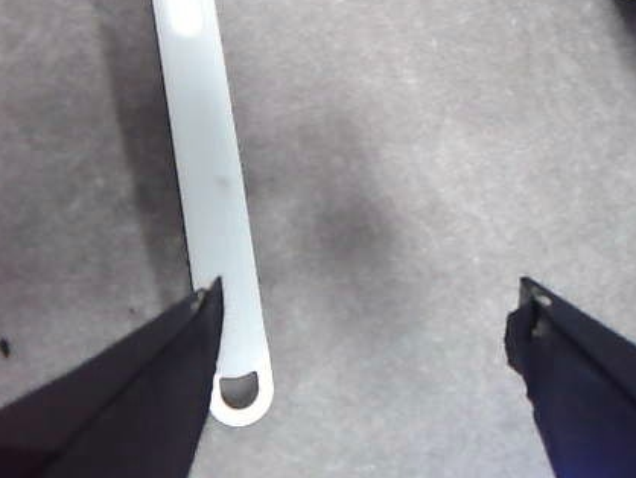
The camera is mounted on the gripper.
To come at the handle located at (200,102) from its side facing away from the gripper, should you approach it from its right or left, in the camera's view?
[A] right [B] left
[B] left
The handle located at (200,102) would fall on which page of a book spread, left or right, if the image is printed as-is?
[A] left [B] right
[A] left
